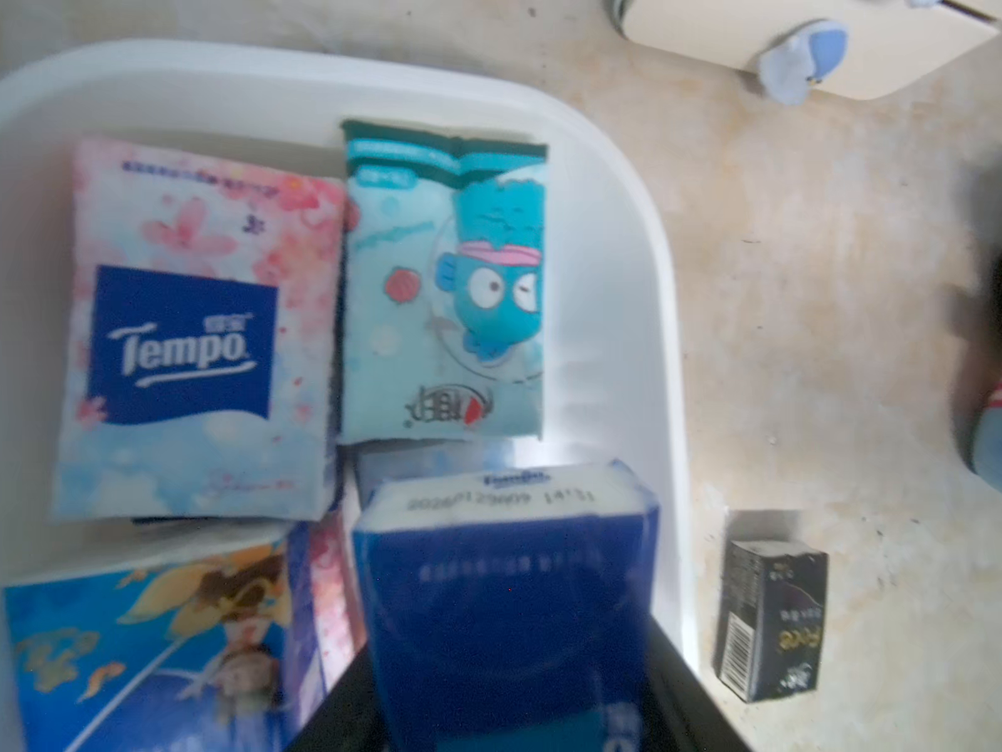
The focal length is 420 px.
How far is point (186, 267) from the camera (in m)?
0.090
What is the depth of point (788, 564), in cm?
19.4
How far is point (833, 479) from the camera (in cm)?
23.8
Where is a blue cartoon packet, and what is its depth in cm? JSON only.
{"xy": [444, 220], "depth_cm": 10.6}
